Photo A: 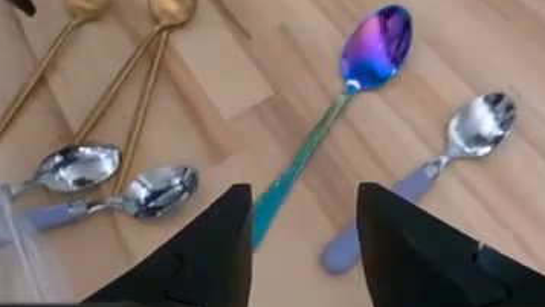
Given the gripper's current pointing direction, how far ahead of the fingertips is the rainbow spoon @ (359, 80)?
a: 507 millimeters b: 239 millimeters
b: 239 millimeters
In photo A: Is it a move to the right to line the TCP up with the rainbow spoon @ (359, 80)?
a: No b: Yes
b: Yes
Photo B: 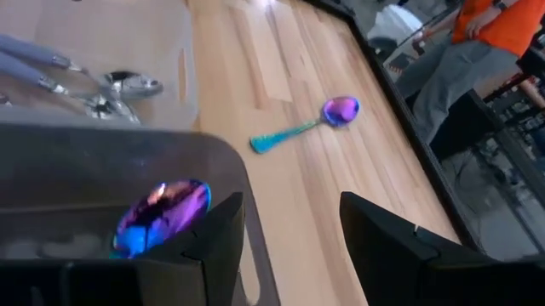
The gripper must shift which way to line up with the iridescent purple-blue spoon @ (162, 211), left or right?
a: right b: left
b: left
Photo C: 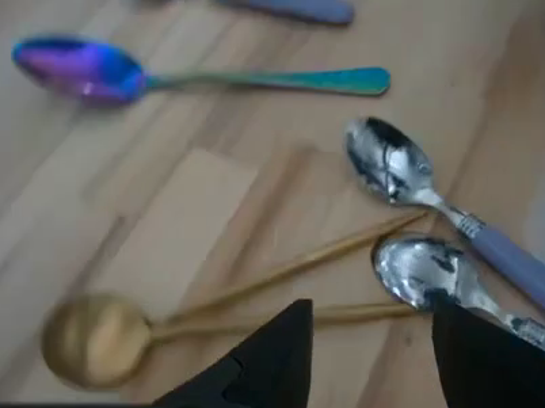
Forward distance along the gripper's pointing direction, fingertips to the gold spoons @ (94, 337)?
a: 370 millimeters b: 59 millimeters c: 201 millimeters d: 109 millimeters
b: 59 millimeters
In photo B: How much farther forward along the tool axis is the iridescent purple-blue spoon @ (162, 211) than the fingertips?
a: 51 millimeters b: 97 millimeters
a: 51 millimeters
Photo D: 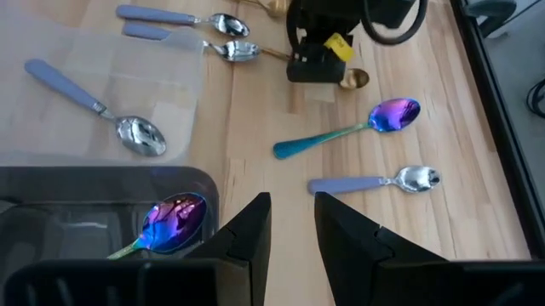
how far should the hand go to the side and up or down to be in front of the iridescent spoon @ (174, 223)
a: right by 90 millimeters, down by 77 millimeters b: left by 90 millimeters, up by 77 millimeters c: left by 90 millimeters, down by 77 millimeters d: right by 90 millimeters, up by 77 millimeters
c: left by 90 millimeters, down by 77 millimeters
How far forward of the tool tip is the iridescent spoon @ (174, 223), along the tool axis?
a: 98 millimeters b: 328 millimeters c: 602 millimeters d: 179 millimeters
a: 98 millimeters
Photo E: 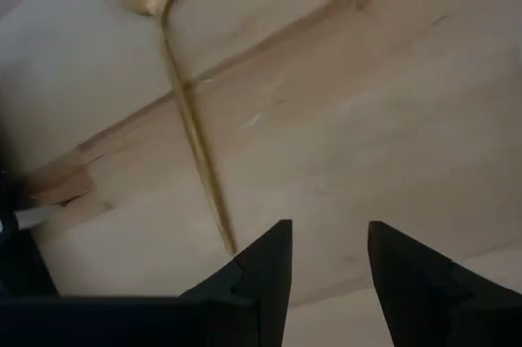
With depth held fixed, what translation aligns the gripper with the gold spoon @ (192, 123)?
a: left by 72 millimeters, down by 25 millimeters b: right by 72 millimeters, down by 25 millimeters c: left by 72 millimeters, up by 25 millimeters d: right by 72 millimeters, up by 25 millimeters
c: left by 72 millimeters, up by 25 millimeters
